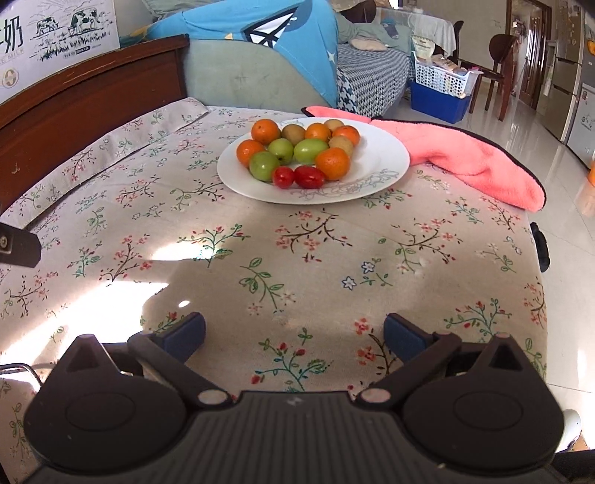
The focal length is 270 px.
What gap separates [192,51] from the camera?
1.409ft

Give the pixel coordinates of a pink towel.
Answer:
(465, 156)

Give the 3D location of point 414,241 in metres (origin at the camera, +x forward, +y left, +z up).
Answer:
(0.203, -0.096, 0.007)

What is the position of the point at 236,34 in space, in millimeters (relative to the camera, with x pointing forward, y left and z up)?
(375, 101, 386)

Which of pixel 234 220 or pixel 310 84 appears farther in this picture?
pixel 310 84

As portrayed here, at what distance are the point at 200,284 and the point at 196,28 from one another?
0.519m

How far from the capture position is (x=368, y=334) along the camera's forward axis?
151 mm

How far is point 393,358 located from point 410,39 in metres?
1.966

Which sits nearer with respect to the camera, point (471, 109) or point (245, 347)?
point (245, 347)

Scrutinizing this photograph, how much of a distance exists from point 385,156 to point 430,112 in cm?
162.7

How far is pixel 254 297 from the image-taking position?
170 mm

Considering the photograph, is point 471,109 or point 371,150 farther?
point 471,109

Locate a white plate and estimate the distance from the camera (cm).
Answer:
(383,164), 25.8 cm

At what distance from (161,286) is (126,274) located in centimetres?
3.9

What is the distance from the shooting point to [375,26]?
1358 mm

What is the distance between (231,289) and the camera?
0.174m

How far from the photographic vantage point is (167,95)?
0.451m

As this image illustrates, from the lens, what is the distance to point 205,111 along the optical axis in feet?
1.514

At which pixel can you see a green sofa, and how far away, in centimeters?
[242, 75], 43.5 centimeters

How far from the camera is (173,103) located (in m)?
0.436
